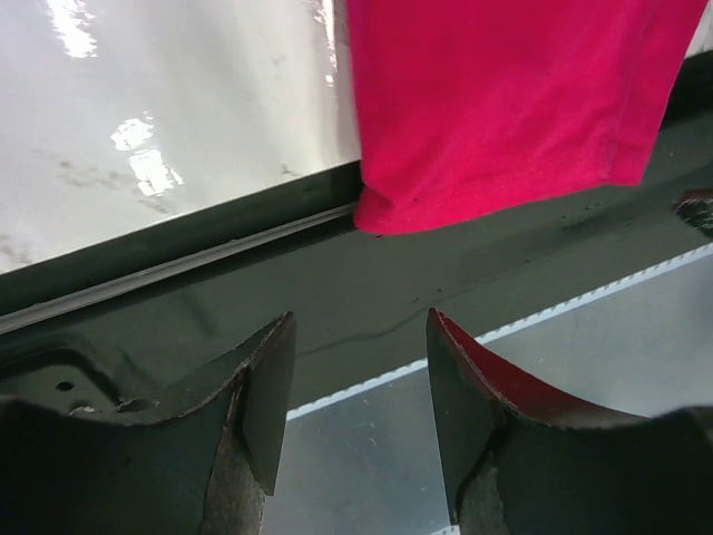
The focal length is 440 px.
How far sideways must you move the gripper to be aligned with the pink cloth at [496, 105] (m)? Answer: right by 0.055
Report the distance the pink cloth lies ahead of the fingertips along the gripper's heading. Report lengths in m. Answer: 0.080
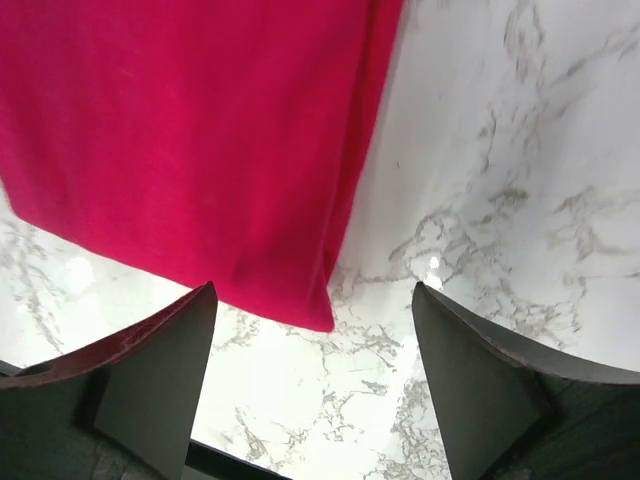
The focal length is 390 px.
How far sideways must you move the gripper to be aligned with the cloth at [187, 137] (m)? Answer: left by 0.049
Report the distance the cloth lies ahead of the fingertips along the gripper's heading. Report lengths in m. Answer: 0.050
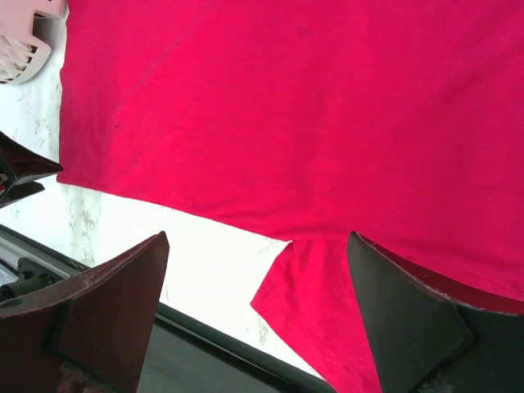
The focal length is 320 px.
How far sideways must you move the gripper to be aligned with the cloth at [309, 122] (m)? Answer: right by 0.052
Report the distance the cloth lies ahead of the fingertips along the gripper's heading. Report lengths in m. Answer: 0.180
